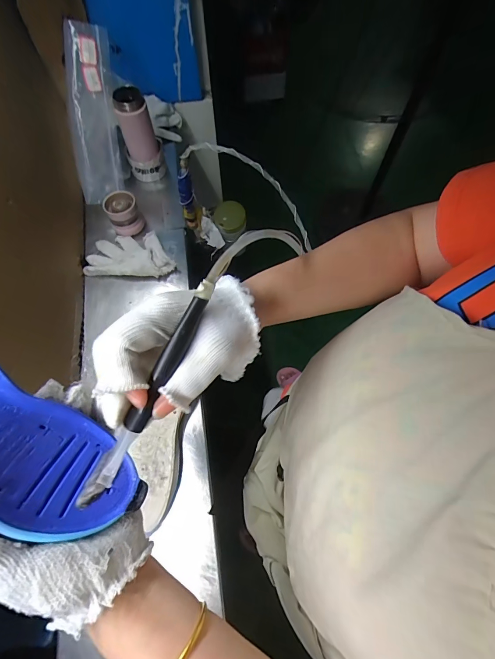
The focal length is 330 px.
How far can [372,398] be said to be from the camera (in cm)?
22.1

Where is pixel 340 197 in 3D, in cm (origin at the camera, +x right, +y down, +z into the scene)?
(44.5, -63.7, 160.0)

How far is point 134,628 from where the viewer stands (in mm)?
215

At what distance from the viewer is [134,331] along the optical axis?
0.697ft

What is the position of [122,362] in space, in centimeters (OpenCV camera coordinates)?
(-7.7, 2.1, 20.7)

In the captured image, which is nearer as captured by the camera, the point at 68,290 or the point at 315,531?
the point at 315,531

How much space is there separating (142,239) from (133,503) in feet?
1.955

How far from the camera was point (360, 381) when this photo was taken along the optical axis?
9.25 inches

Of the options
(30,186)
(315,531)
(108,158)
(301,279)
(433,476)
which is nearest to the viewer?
(433,476)

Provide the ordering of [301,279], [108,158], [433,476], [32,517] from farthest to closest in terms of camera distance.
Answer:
[108,158], [301,279], [32,517], [433,476]

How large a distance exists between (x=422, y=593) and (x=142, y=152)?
0.818m

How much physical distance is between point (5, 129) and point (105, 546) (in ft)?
2.252

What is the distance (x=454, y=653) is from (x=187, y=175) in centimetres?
65.6

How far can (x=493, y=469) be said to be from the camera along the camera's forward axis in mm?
153

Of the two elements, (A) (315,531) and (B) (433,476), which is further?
(A) (315,531)

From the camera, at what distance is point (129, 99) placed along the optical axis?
0.644 meters

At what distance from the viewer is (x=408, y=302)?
225mm

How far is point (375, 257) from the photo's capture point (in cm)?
29.9

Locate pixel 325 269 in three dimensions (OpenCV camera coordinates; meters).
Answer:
(0.068, -0.052, 0.291)

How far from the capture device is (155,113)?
0.837 meters

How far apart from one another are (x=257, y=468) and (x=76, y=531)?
25.0 cm

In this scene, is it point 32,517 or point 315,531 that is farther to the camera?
point 315,531

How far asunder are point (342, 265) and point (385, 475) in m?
0.172
